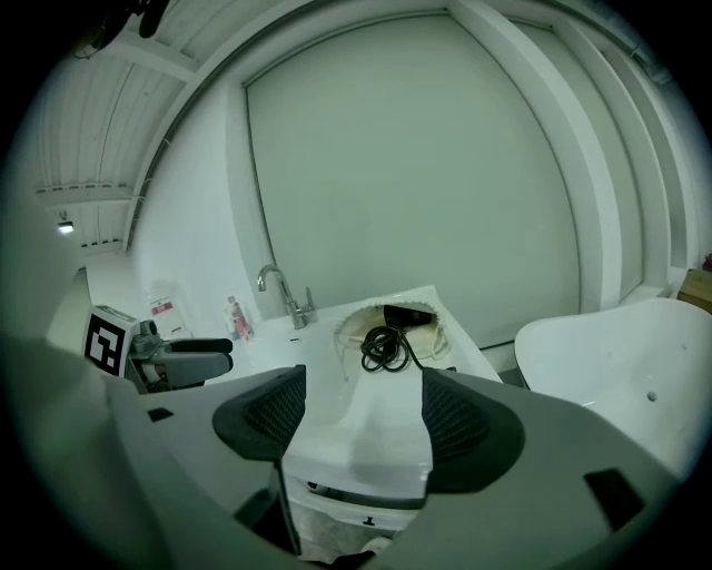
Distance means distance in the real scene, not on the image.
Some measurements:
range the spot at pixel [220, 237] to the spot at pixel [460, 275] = 1.14 m
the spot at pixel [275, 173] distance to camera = 0.73 m
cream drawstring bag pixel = [431, 343]
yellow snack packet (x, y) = Not visible
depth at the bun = Not visible
